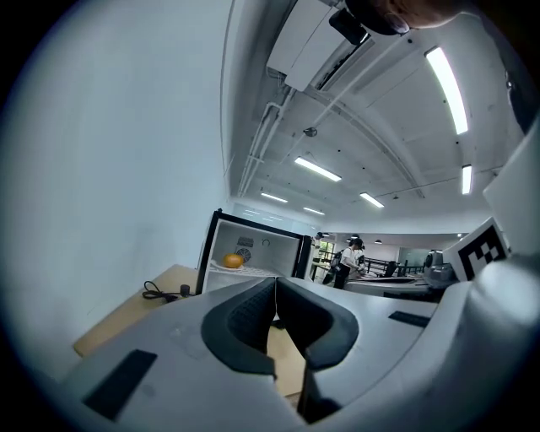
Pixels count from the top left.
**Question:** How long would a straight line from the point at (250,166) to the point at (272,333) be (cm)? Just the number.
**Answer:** 318.3

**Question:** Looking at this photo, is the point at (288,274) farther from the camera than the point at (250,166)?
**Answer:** no

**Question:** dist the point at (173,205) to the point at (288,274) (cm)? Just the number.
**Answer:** 79.1

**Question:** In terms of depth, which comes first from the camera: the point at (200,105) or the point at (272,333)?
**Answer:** point at (272,333)

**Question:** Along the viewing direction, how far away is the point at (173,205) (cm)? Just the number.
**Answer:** 68.9

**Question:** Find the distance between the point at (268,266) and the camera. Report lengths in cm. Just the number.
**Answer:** 71.0

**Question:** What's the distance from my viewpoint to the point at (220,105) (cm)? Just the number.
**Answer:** 81.5

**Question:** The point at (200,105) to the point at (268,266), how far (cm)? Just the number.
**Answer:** 103.9

